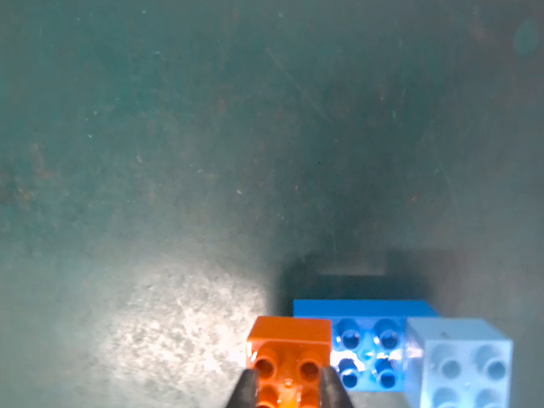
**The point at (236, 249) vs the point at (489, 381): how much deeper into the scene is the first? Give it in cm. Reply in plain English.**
I'd say 4.1 cm.

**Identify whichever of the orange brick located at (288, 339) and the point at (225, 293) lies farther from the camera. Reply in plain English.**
Looks like the point at (225, 293).

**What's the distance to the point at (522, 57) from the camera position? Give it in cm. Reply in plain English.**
14.2 cm.

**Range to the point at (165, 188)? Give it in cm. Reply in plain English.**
15.0 cm.

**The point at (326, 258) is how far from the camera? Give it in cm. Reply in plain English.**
About 15.0 cm from the camera.

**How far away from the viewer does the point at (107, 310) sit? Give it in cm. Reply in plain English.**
About 15.5 cm from the camera.

